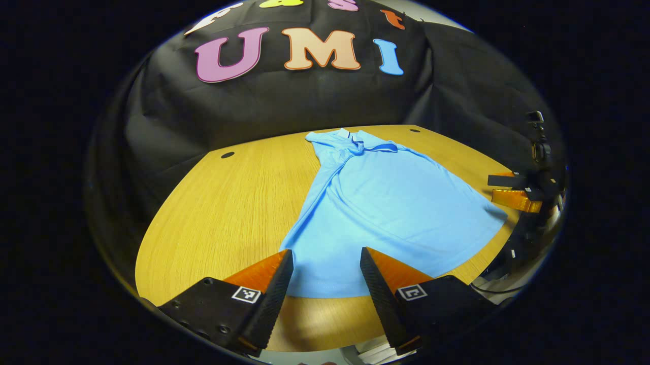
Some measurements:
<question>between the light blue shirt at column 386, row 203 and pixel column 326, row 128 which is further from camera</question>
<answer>Pixel column 326, row 128</answer>
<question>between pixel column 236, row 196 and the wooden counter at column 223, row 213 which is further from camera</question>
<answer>Pixel column 236, row 196</answer>
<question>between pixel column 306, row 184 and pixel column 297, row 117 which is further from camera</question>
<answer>Pixel column 297, row 117</answer>
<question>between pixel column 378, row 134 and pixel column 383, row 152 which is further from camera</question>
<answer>Pixel column 378, row 134</answer>
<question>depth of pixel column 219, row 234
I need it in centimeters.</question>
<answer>20.5 centimetres</answer>
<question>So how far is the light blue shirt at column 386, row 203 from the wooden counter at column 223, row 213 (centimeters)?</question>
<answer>28.1 centimetres</answer>
